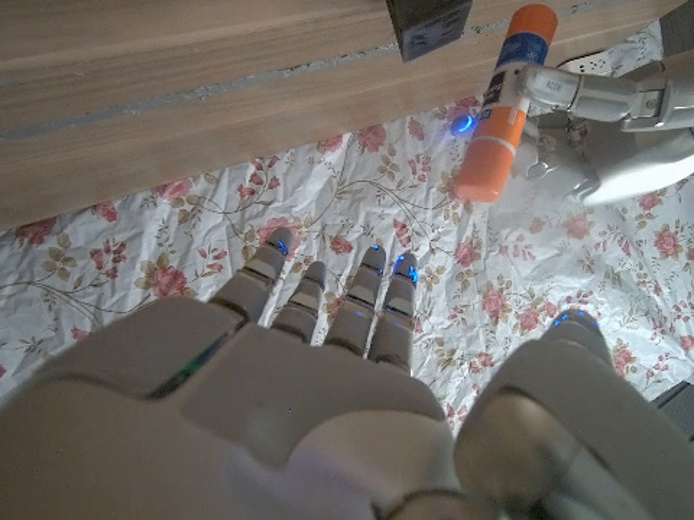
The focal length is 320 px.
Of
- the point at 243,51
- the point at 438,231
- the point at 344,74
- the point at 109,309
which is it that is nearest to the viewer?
the point at 243,51

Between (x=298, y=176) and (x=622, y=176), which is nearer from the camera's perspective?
(x=622, y=176)

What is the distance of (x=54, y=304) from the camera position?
0.537m

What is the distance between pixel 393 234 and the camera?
2.116 ft

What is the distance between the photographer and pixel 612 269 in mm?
745

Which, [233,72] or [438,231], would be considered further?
[438,231]

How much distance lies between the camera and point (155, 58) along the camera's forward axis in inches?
10.69

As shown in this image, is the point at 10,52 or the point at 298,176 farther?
the point at 298,176

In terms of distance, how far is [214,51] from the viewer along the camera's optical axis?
0.939 ft

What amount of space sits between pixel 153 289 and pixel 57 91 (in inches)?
13.79

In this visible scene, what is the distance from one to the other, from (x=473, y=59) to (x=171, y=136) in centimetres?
44.8

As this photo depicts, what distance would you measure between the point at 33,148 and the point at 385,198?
0.488 meters

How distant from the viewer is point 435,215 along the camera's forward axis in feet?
2.165

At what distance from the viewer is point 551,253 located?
70.5cm

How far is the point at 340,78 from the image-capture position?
0.411 metres

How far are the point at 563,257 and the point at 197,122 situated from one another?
0.755 metres

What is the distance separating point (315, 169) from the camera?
2.048 ft

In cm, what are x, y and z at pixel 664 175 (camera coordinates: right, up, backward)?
(21.0, 5.2, -20.3)

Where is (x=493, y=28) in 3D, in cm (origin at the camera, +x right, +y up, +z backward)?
(19.3, 28.0, -42.1)

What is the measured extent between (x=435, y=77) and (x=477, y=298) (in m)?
0.404

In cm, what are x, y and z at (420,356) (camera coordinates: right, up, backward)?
(15.5, -18.7, -66.3)

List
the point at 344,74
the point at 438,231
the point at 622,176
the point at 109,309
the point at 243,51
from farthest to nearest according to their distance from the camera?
the point at 438,231, the point at 109,309, the point at 344,74, the point at 243,51, the point at 622,176

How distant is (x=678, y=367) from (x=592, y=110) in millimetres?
1032
